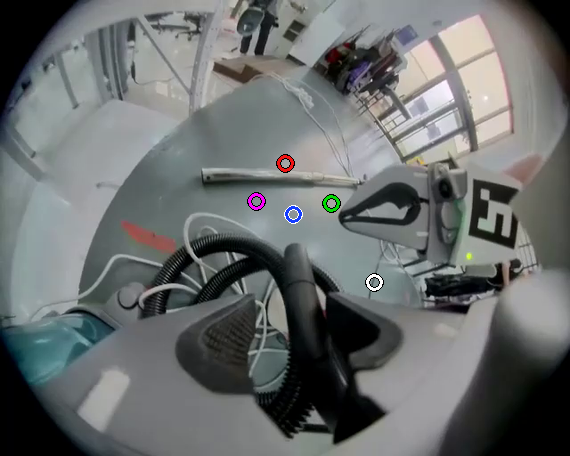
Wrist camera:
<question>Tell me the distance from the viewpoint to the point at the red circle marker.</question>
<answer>Depth: 49.7 centimetres.</answer>
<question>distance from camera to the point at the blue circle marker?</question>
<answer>45.3 centimetres.</answer>
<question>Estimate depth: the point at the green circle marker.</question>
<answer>58.7 centimetres from the camera.</answer>
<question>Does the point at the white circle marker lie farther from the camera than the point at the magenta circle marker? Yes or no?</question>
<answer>yes</answer>
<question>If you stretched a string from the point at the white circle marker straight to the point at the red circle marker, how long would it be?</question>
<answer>The distance is about 74.2 centimetres.</answer>
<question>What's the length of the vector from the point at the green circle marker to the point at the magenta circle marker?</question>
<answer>~35.4 centimetres</answer>
